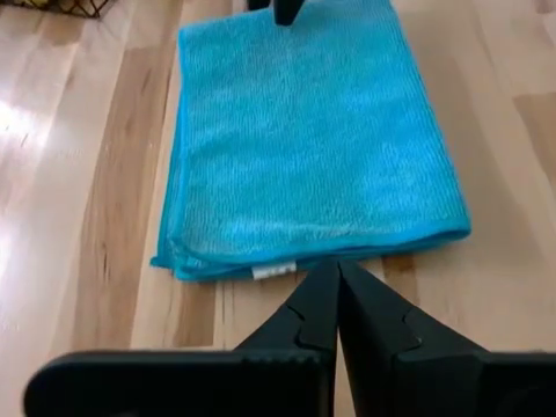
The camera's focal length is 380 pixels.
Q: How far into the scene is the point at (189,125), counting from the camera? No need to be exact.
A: About 233 millimeters.
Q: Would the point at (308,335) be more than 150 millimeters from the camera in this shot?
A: No.
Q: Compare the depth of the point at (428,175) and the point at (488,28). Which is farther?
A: The point at (488,28).
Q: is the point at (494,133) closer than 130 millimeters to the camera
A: No.
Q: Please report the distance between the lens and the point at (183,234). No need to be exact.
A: About 201 millimeters.
